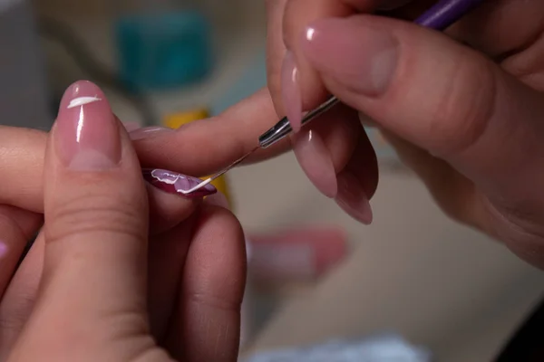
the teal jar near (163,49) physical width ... 0.055 m
